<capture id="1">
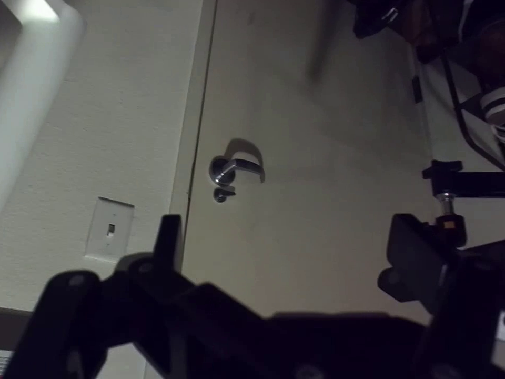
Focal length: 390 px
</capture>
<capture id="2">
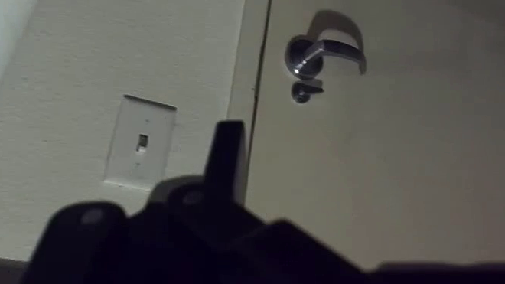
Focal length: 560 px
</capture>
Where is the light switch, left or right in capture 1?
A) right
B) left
B

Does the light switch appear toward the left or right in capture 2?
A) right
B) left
B

